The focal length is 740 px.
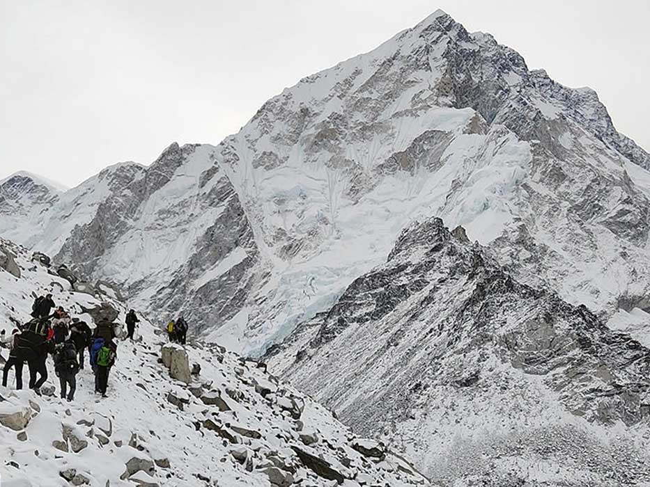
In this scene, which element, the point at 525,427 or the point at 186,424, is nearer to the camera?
the point at 186,424

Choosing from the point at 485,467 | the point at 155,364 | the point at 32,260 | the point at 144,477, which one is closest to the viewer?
the point at 144,477

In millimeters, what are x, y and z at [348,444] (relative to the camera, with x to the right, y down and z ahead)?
(740, 6793, 25112)

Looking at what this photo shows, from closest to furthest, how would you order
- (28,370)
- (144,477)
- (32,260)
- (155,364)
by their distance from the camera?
1. (144,477)
2. (28,370)
3. (155,364)
4. (32,260)

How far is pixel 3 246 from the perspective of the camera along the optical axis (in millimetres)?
28343

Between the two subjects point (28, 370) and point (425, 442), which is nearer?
point (28, 370)

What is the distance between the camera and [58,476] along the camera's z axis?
9165mm

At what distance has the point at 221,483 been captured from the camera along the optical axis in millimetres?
14091

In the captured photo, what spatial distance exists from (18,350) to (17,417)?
169 inches

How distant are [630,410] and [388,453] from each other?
60538 mm

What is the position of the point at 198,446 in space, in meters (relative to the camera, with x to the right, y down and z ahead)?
(-2.70, 4.31, 15.39)

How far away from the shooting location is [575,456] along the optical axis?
71191 mm

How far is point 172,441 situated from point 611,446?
6825 cm

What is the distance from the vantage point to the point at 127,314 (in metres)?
23.3

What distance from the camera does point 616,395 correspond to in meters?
80.6

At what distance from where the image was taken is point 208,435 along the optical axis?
16817 mm

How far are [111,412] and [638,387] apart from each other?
78413mm

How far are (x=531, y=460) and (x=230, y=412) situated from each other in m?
56.7

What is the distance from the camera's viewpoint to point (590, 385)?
81.5 meters

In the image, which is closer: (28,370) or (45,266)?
(28,370)

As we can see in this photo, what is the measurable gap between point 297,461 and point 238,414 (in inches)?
96.2

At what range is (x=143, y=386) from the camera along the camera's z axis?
18065 mm

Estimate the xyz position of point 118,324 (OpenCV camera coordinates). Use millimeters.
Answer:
(-6786, 2659, 23626)
